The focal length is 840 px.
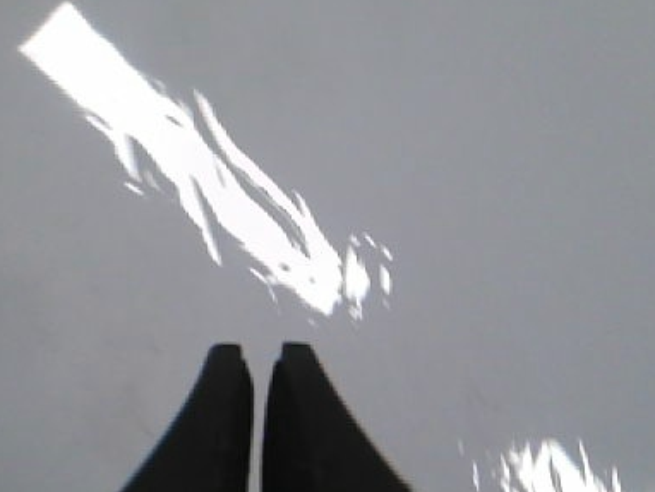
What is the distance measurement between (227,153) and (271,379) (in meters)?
0.147

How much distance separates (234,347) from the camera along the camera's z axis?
10.9cm

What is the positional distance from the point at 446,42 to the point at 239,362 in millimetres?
217

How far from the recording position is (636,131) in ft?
1.216

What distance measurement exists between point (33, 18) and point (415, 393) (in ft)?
0.546

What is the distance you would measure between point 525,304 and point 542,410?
0.127 feet

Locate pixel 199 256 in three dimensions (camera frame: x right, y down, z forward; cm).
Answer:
(-3.6, 0.3, 23.5)

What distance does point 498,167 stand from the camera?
1.029 ft

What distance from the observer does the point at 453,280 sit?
29.7cm

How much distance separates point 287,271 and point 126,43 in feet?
0.268

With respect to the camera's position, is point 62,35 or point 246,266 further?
point 246,266

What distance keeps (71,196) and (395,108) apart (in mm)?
118

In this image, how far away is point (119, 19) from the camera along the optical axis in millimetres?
220

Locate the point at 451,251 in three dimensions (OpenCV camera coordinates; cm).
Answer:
(4.3, 0.1, 29.7)

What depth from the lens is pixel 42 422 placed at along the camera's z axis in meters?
0.205

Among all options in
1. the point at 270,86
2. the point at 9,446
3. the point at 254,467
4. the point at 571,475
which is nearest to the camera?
the point at 254,467

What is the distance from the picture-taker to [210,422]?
0.299 feet

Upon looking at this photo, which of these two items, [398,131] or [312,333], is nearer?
[312,333]

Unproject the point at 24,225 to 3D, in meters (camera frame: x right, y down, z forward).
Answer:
(-0.074, -0.005, 0.204)

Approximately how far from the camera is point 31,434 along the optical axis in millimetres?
203

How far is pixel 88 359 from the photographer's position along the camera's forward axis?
8.41 inches

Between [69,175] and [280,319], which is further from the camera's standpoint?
[280,319]

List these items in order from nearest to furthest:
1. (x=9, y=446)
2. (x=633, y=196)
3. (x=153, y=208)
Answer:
(x=9, y=446) → (x=153, y=208) → (x=633, y=196)
